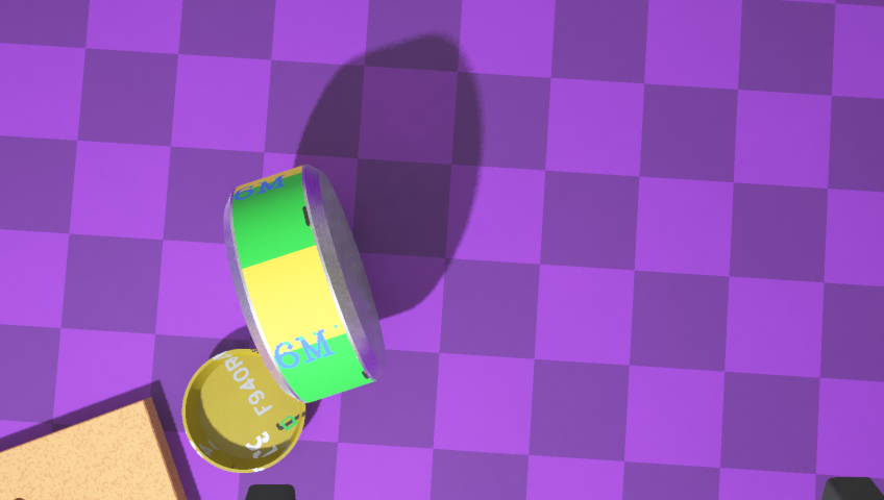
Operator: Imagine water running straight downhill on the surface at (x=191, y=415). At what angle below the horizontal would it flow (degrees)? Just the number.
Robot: 74
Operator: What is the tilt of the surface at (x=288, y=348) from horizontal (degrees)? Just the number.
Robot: 29
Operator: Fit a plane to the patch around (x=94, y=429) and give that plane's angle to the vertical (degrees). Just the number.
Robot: 90
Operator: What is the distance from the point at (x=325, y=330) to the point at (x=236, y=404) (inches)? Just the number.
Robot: 3.9
